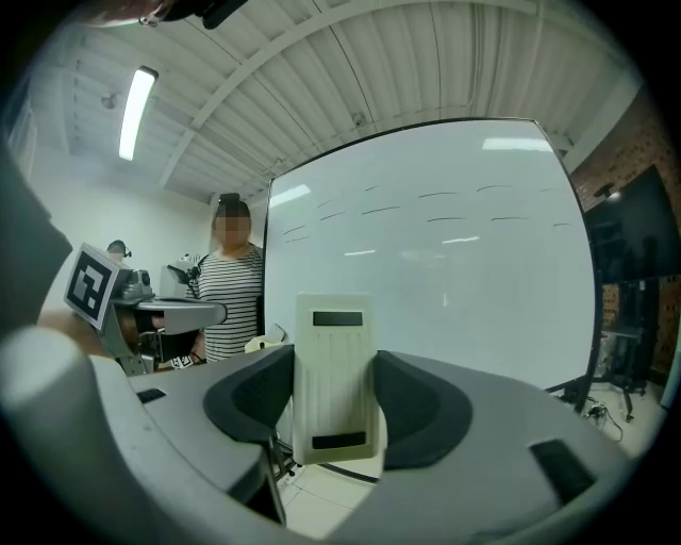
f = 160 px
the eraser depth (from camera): 9 centimeters.
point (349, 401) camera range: 8 centimeters.
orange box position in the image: Not visible.
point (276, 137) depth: 137 centimeters.
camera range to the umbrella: Not found.
